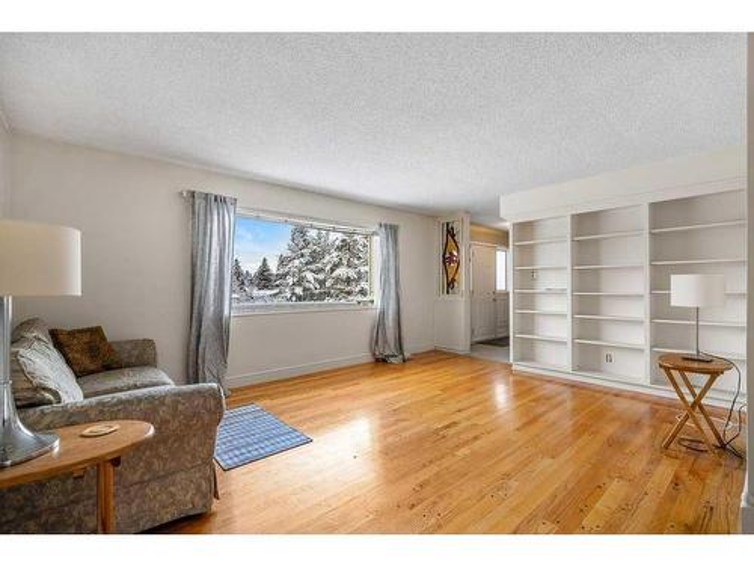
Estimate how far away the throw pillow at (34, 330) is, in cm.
233.4
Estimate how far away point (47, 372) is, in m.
1.526
